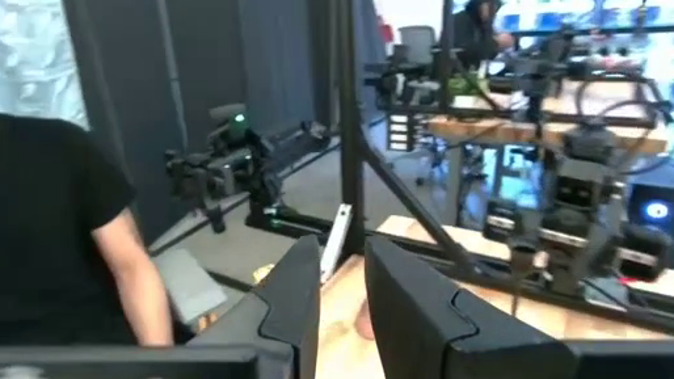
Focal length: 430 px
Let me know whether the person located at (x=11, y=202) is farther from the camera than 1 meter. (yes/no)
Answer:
No.
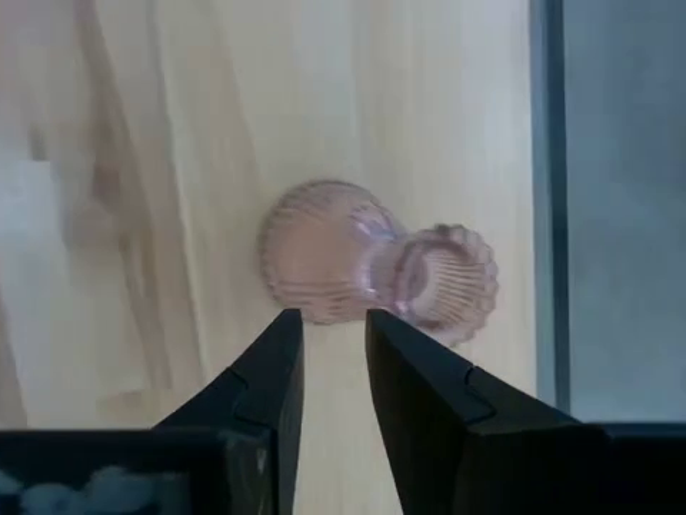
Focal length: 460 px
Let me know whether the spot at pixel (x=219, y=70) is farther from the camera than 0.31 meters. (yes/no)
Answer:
No.
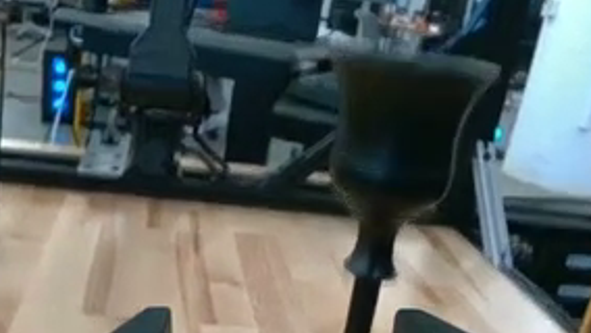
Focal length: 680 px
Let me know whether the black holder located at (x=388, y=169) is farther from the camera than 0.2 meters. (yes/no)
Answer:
No.
